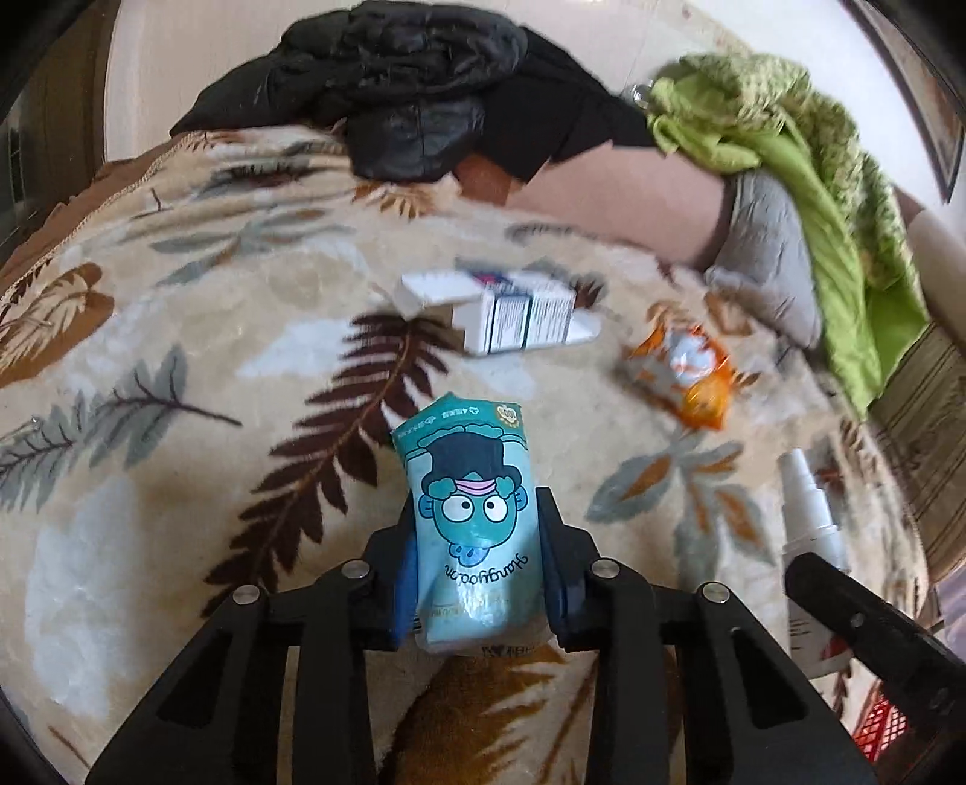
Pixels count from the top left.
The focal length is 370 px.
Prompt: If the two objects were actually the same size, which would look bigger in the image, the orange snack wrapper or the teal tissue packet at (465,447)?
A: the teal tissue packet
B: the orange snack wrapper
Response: A

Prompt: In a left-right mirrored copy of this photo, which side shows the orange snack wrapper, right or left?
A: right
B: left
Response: B

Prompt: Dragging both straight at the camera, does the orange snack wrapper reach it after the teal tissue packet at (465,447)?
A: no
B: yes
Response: B

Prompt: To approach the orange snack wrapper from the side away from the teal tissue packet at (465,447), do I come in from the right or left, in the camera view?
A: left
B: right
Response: B

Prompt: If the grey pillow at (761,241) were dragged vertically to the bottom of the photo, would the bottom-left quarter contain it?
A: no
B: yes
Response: A

